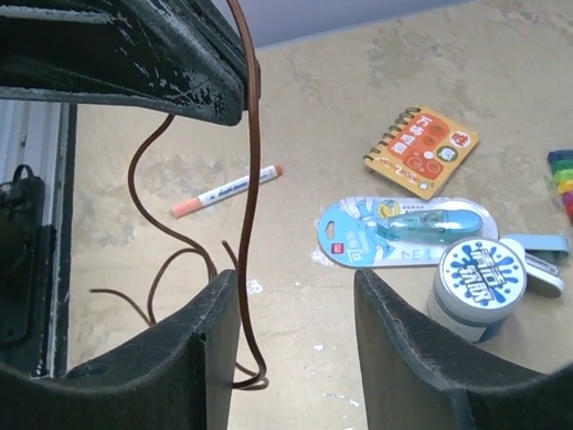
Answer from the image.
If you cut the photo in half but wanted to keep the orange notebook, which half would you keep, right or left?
right
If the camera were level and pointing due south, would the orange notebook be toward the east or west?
west
